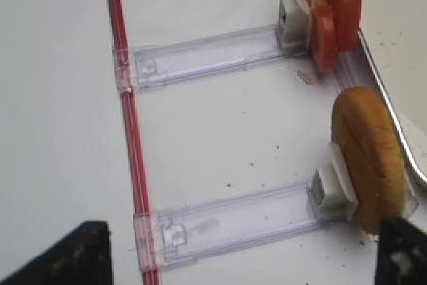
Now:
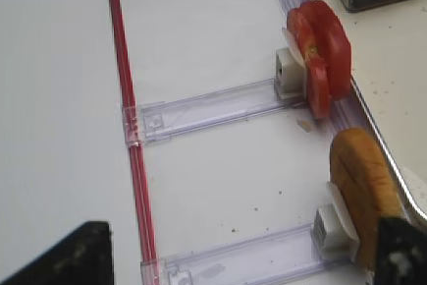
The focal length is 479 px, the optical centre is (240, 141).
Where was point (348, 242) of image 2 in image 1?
[346, 203]
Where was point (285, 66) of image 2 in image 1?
[289, 12]
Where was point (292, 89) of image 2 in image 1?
[294, 38]
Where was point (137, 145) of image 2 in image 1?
[130, 92]
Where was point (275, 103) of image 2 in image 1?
[276, 52]
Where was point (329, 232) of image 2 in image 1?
[327, 193]
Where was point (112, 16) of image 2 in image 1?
out of view
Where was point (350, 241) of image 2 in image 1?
[349, 203]
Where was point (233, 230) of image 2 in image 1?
[228, 184]
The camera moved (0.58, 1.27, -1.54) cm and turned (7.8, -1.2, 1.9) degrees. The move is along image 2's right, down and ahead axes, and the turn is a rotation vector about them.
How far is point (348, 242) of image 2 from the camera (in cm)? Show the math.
Match in image 1: (346, 203)
Lens distortion: small
With the camera's turn undone = (346, 203) rotated by (-7.8, 1.2, -1.9) degrees = (363, 268)
Shift in y = 268 - 242 = 26 px
Pixels from centre = 268 - 141 = 127 px
Depth = (focal length * move down - pixels from centre * move ahead) / shift = (479 * 1.27 - 127 * (-1.54)) / 26 = (608.33 - (-195.58)) / 26 = 803.91 / 26 = 30.9 cm
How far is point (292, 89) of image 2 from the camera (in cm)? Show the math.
Match in image 1: (294, 38)
Lens distortion: small
With the camera's turn undone = (294, 38) rotated by (-7.8, 1.2, -1.9) degrees = (301, 103)
Shift in y = 103 - 89 = 14 px
Pixels from centre = 103 - 141 = -38 px
Depth = (focal length * move down - pixels from centre * move ahead) / shift = (479 * 1.27 - (-38) * (-1.54)) / 14 = (608.33 - 58.52) / 14 = 549.81 / 14 = 39.3 cm
